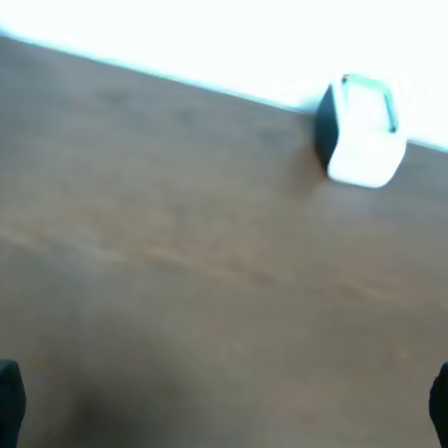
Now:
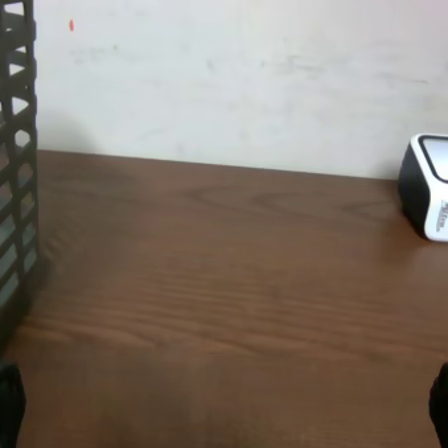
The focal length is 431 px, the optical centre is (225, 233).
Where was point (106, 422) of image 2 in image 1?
out of view
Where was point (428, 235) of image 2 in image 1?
[331, 175]
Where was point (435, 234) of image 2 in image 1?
[337, 175]
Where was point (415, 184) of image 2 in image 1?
[329, 122]
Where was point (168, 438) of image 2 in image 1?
[58, 335]
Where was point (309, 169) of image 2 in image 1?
[234, 90]
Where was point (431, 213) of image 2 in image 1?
[336, 153]
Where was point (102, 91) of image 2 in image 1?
out of view
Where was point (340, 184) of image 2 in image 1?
[261, 110]
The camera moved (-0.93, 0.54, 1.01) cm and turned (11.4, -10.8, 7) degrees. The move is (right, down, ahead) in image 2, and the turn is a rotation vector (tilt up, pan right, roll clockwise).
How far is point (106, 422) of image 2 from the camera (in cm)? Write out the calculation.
In image 1: out of view, so can't triangulate
Depth ≈ 26.6 cm
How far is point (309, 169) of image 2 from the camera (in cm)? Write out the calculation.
In image 1: (234, 90)
Lens distortion: small
With the camera's turn undone = (234, 90) rotated by (-11.4, 10.8, -7) degrees = (302, 174)
Disparity in x = 302 − 309 = -7 px, too small to triangulate
Depth ≈ 62.2 cm
